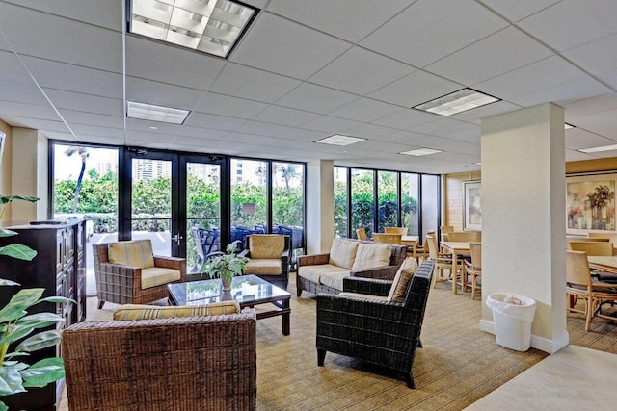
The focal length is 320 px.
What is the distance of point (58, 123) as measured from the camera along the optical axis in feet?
12.6

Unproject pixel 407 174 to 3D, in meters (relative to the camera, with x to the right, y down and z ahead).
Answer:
(2.83, -0.88, 9.20)

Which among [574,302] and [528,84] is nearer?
[528,84]

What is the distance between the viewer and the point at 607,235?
636 cm

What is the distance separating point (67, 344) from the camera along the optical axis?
5.05 feet

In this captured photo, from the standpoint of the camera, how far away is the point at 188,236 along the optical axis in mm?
5781

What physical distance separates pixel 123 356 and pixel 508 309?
3215 mm

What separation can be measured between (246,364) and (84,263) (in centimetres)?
312

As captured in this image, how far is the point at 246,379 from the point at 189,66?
2078mm

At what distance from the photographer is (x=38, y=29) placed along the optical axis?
1.77m

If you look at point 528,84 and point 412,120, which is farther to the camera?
point 412,120

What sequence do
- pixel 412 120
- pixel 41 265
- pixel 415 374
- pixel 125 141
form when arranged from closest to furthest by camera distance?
pixel 41 265
pixel 415 374
pixel 412 120
pixel 125 141

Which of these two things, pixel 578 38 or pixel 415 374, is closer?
pixel 578 38

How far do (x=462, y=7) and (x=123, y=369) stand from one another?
247 cm

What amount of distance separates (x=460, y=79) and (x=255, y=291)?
290 centimetres

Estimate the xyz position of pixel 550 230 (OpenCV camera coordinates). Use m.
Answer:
(2.27, 0.23, 3.00)

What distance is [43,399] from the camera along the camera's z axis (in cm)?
215

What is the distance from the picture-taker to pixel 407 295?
2.52 m

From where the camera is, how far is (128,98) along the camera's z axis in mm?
2920

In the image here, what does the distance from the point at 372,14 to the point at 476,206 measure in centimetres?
821

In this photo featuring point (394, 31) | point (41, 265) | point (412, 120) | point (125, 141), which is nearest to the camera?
point (394, 31)

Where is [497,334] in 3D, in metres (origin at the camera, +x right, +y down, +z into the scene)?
(1.91, 1.31, 3.24)

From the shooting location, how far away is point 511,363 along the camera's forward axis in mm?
2857
